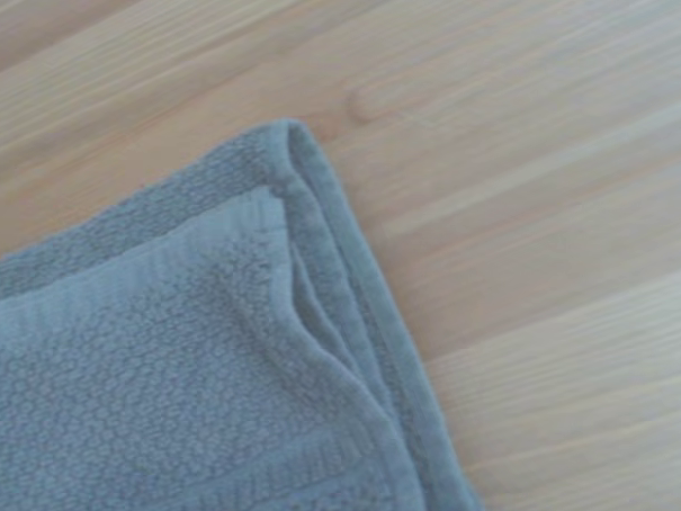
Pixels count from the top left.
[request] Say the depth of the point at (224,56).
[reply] Around 11.4 inches.
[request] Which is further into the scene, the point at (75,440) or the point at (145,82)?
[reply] The point at (145,82).
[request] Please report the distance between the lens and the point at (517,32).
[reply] Around 10.1 inches.
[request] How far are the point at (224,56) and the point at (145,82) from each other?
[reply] Around 1.4 inches.
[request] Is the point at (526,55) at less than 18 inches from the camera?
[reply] Yes.
